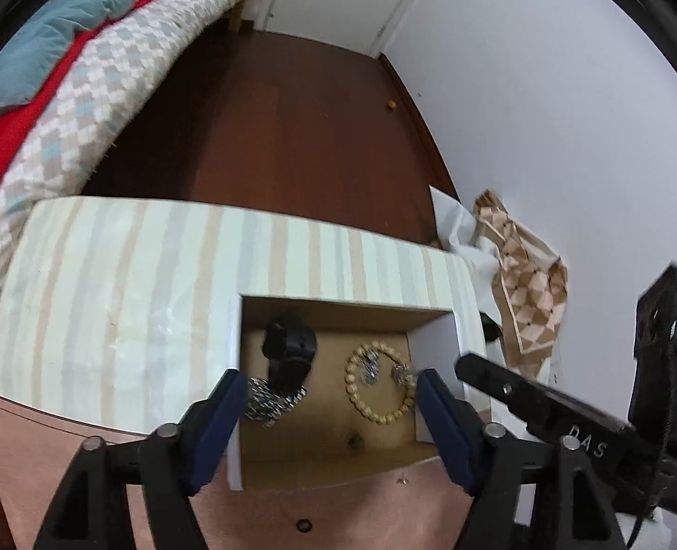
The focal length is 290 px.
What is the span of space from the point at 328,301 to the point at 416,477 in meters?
0.20

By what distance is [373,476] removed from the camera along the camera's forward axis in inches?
5.87

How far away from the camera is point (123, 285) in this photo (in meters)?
0.19

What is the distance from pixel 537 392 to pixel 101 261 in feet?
1.07

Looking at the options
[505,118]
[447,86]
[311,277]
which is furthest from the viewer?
[447,86]

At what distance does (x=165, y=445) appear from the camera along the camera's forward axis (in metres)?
0.06

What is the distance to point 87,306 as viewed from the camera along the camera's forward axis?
173mm

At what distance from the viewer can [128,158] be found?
68.9 cm

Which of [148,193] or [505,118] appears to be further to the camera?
[505,118]

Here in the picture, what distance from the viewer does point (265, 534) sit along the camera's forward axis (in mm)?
155

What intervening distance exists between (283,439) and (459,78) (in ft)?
4.86

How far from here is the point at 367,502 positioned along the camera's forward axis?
0.20 m

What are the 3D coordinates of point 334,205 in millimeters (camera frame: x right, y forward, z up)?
(-12, 918, 227)

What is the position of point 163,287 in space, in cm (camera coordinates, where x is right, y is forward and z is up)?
(-14.7, 20.9, -0.9)

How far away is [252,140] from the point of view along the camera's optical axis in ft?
2.97

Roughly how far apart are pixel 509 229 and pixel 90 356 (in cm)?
96.6

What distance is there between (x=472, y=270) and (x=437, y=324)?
0.19 m

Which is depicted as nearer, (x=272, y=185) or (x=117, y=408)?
(x=117, y=408)

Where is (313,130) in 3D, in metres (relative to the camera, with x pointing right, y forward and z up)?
(-0.097, 1.042, 0.580)

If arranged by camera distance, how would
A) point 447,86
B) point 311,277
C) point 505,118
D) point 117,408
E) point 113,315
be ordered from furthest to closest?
point 447,86 > point 505,118 > point 311,277 > point 113,315 > point 117,408

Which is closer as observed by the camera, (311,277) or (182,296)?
(182,296)

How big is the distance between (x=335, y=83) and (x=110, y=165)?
1.16 meters

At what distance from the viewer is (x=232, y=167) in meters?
0.83
